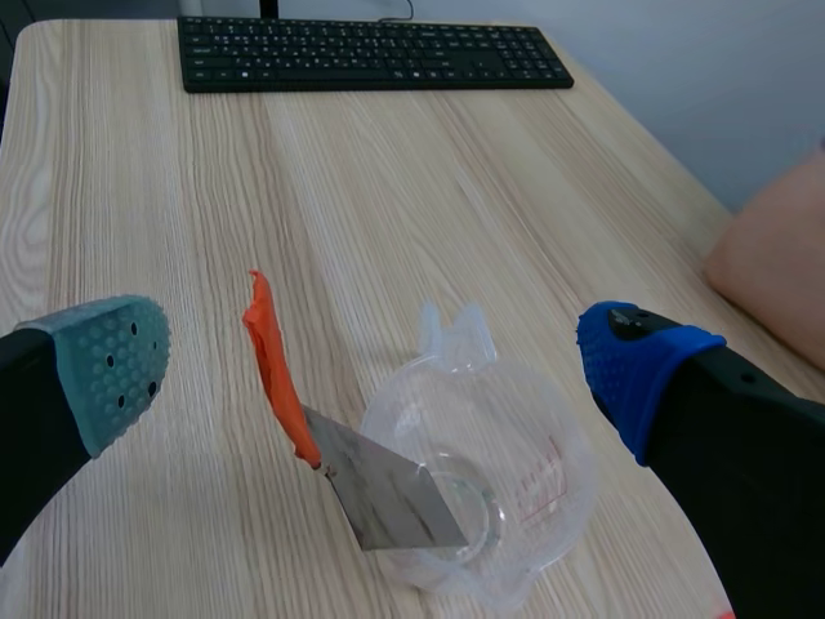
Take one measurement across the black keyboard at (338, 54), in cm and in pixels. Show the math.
Physical size ≈ 41.5 cm
Edge pixels: (181, 54), (556, 54)
Apparent size = 556 - 181 = 375 px
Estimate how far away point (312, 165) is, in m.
0.43
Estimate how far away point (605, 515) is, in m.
0.28
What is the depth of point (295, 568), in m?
0.24
